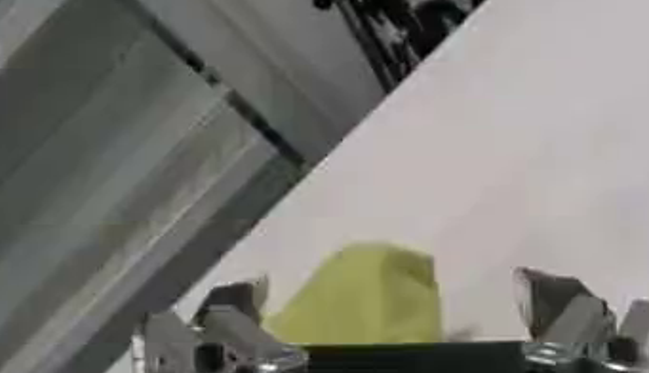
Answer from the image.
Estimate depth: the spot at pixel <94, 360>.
148.7 centimeters
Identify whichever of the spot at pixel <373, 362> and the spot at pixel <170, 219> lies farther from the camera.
The spot at pixel <170, 219>
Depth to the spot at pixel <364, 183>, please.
44.5 centimeters
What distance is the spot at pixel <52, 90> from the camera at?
127.1 centimeters
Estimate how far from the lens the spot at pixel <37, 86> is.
126.5 centimeters
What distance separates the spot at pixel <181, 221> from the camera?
98.7 centimeters
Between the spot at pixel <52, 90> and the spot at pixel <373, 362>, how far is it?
126.1 centimeters
